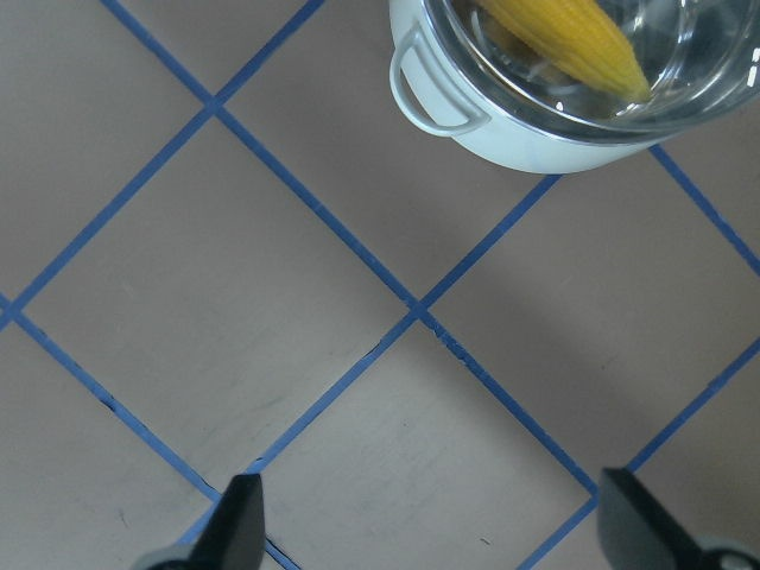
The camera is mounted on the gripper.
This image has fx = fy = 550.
left or right to line up w/ the lid near (695, 46)? -> right
Quick one: depth of the lid near (695, 46)? Use inches. Leave out the unit. -> 15.2
